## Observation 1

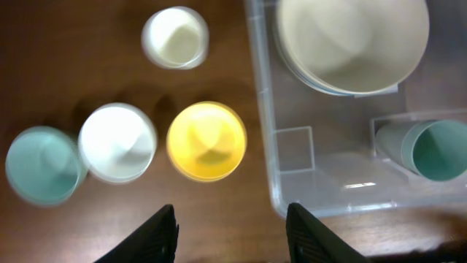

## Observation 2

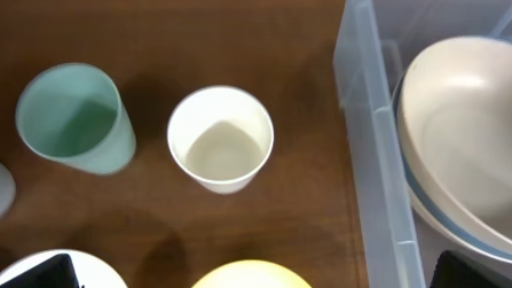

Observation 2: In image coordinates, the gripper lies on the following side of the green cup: right.
